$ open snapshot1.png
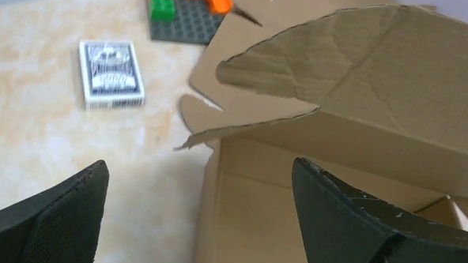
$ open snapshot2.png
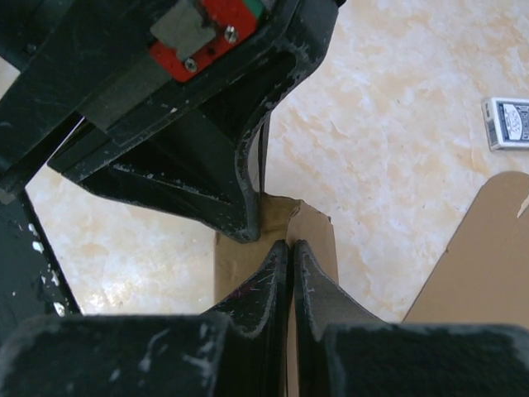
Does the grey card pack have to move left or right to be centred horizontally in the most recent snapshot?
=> Left
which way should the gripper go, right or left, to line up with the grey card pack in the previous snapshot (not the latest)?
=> Left
